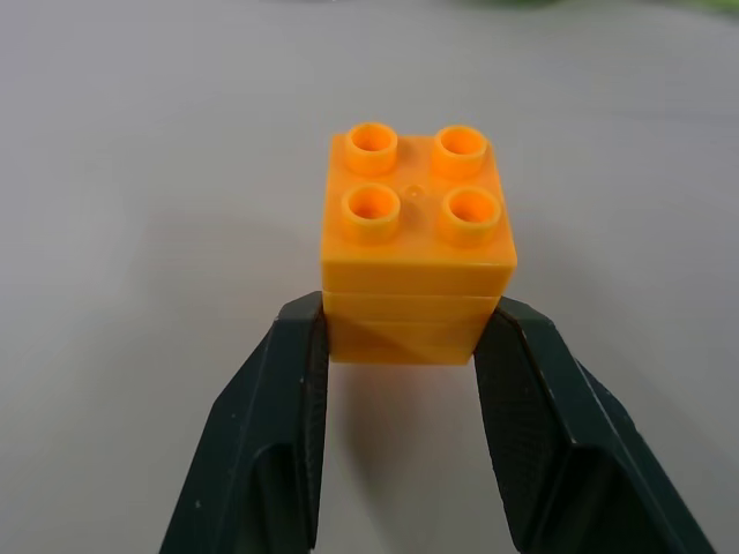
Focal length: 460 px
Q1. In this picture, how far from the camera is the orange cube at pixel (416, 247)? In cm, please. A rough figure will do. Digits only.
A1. 8

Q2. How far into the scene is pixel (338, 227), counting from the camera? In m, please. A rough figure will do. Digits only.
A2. 0.08

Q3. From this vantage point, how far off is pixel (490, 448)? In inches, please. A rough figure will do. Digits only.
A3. 3

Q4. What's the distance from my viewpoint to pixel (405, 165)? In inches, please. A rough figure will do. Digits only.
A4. 3

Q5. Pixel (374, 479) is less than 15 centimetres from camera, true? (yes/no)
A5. yes

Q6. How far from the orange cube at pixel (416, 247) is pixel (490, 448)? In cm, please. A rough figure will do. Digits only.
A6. 4

